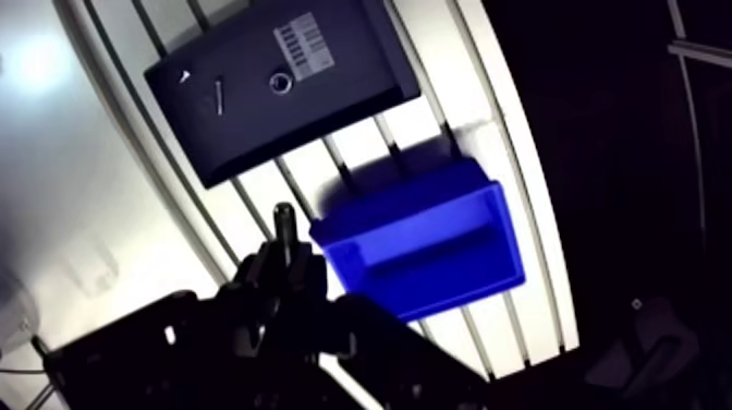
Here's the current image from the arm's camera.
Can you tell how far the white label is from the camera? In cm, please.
I'd estimate 32.5 cm.
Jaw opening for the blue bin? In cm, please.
It's about 11.9 cm across.
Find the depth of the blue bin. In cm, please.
Approximately 41.2 cm.
